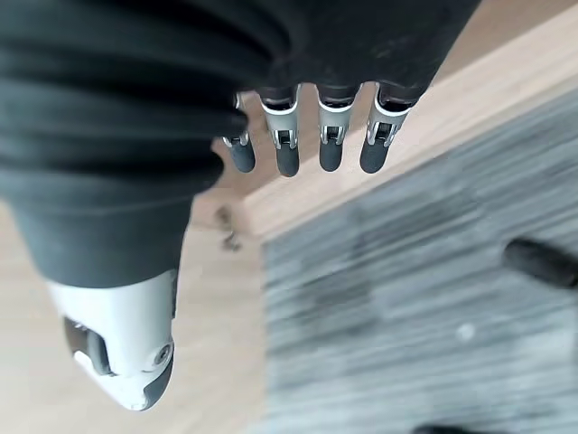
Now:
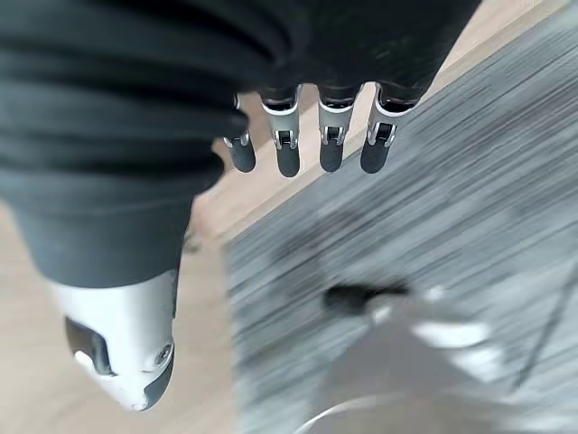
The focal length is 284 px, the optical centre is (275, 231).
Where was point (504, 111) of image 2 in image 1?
[547, 160]
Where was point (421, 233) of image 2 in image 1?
[433, 275]
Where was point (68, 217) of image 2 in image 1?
on the gripper
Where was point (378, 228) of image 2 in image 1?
[391, 261]
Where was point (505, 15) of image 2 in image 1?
[561, 58]
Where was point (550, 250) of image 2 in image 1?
[570, 319]
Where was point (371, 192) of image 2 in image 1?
[390, 223]
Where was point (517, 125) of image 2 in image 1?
[559, 178]
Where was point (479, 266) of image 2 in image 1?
[489, 321]
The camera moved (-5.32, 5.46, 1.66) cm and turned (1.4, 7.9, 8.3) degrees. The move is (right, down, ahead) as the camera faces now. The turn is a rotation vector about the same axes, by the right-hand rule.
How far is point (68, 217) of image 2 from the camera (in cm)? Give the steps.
Match in image 1: it moves with the camera, so can't triangulate
Depth ≈ 5.0 cm
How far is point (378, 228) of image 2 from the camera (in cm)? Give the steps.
Match in image 1: (391, 261)
Lens distortion: small
Corrected for the turn = (391, 261) rotated by (-1.4, -7.9, -8.3) degrees = (351, 253)
Parallax in x = 351 − 378 = -27 px
Pixels from centre = 351 − 275 = 76 px
Depth = (focal length × move right − pixels from centre × move ahead) / parallax = (284 × (-5.32) − 76 × 1.66) / (-27) = (-1510.88 − 126.16) / (-27) = -1637.04 / (-27) = 60.6 cm
